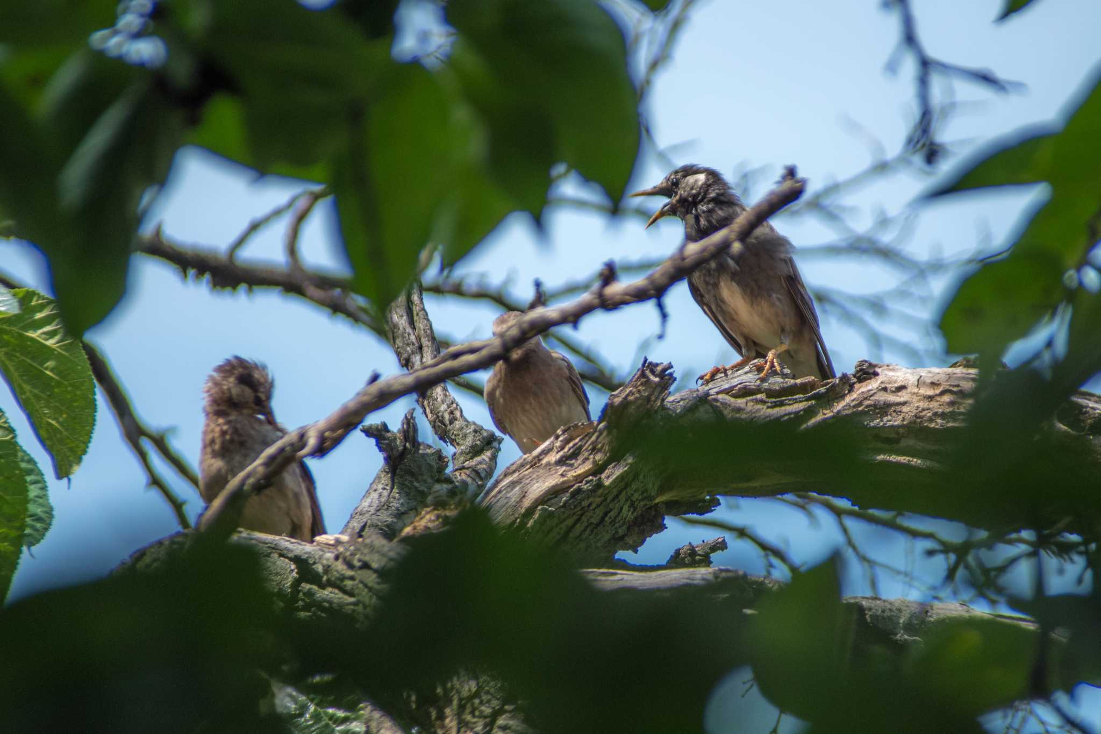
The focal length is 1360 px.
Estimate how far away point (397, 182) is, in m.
0.48
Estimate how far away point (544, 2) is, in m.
0.48
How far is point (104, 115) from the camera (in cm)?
47.8
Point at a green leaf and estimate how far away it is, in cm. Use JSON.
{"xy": [108, 200], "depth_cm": 47.5}
